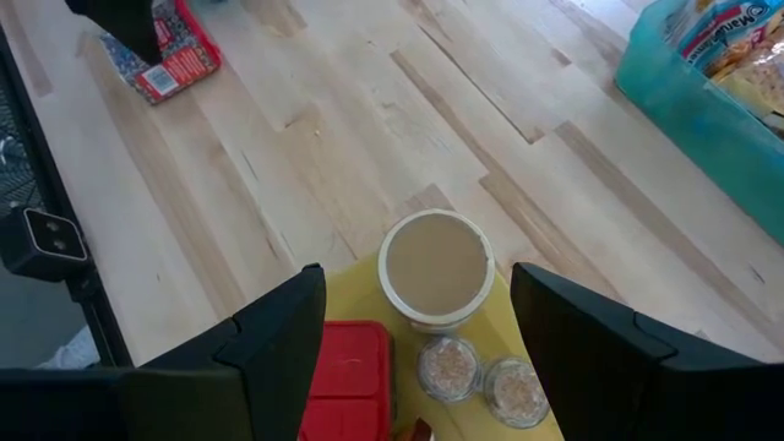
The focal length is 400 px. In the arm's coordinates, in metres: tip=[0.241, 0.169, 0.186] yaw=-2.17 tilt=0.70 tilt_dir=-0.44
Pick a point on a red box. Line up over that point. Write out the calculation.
Red box: pixel (349, 402)
Spot straight below the gripper: (436, 316)
Error right in the picture: about -0.046 m
Error up in the picture: about -0.041 m
Picture right, in the arm's axes = (cos(yaw), sin(yaw)) = (cos(-2.17), sin(-2.17)) = (-0.564, -0.826)
Picture up, in the arm's axes = (-sin(yaw), cos(yaw)) = (0.826, -0.564)
Move = error right * picture right + error up * picture up = -0.046 * (-0.564, -0.826) + (-0.041) * (0.826, -0.564) = (-0.008, 0.061) m
Goal = tip + move = (0.241, 0.169) + (-0.008, 0.061) = (0.233, 0.230) m
Length of the move = sqrt((-0.008)^2 + 0.061^2) = 0.062 m
Lined up before the move (within 0.02 m)? 0.062 >= 0.02, so no
